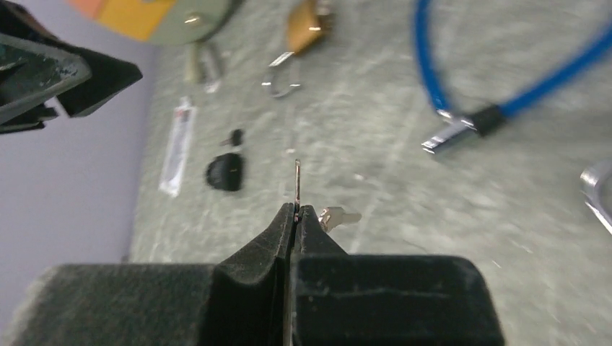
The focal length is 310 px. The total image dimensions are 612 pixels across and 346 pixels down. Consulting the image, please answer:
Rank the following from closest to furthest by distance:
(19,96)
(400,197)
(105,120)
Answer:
1. (19,96)
2. (400,197)
3. (105,120)

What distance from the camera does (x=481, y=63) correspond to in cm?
26.7

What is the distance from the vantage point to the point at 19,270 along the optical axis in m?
0.61

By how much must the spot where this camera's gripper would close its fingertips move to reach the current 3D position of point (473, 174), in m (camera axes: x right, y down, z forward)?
(0.141, -0.017, 0.111)

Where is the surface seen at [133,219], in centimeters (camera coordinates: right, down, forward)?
(-43.2, 11.6, 75.5)

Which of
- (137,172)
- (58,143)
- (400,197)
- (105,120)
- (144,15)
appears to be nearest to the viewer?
(400,197)

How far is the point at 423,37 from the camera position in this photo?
296 millimetres

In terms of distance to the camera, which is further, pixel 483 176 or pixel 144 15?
pixel 144 15

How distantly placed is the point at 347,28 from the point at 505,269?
301 mm

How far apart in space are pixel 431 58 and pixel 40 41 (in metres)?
0.34

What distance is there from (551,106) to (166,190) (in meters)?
0.63

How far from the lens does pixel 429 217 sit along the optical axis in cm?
28.0

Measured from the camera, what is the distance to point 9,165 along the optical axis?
1.962ft

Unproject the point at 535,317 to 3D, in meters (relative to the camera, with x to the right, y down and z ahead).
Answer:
(0.160, 0.104, 0.221)

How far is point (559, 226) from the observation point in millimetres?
218

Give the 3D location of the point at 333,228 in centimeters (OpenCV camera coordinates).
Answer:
(2.3, 6.1, 34.0)

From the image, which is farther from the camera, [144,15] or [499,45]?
[144,15]

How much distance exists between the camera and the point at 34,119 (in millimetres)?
243

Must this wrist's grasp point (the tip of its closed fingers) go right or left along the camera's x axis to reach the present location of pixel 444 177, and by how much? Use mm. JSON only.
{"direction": "right", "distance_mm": 123}

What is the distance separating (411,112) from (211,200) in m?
0.36

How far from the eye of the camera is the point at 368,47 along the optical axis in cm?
34.9

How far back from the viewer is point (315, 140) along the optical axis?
385 mm

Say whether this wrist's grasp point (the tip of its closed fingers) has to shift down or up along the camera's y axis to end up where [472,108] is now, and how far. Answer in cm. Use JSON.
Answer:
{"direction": "up", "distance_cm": 7.3}

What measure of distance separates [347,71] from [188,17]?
32.5cm

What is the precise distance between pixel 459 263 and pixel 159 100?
80.9 cm

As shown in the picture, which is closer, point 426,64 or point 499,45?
point 499,45

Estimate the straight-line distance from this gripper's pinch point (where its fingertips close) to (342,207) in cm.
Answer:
20.0
